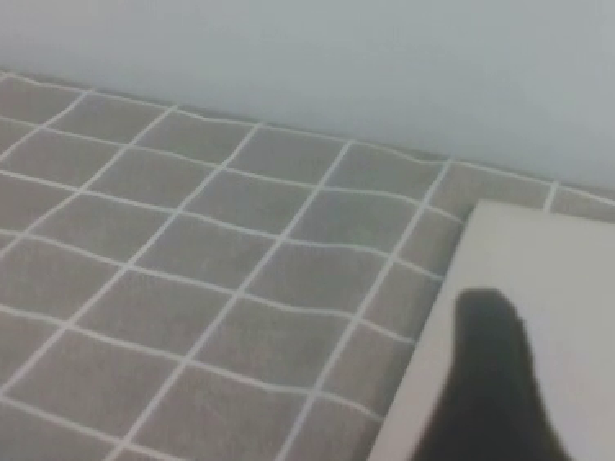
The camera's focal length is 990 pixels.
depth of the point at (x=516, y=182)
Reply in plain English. In this image, the depth of the point at (x=516, y=182) is roughly 0.444 m.
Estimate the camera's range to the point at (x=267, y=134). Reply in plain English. The range from the camera to the point at (x=267, y=134) is 0.475 m.
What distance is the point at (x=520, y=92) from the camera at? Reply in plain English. Looking through the camera, the point at (x=520, y=92) is about 0.432 m away.
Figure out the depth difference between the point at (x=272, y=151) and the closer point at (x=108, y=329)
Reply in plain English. The point at (x=272, y=151) is farther from the camera than the point at (x=108, y=329) by 0.100 m.
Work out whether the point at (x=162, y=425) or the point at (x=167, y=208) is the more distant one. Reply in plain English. In terms of distance to the camera, between the point at (x=162, y=425) and the point at (x=167, y=208) the larger belongs to the point at (x=167, y=208).
